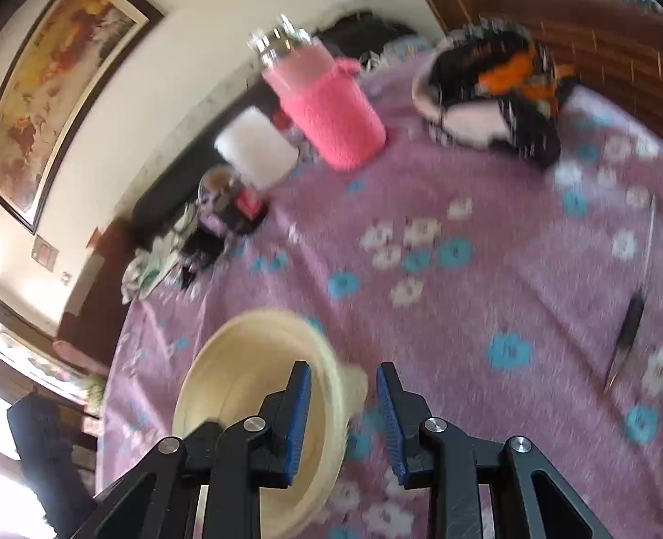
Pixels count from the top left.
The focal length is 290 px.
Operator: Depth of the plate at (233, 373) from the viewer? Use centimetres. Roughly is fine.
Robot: 20 centimetres
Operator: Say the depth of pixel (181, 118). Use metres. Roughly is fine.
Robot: 1.33 metres
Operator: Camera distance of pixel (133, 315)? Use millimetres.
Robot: 534 millimetres
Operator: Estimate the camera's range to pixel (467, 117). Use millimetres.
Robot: 198 millimetres
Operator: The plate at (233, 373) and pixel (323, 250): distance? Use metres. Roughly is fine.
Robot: 0.13 metres
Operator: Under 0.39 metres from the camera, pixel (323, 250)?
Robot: Yes
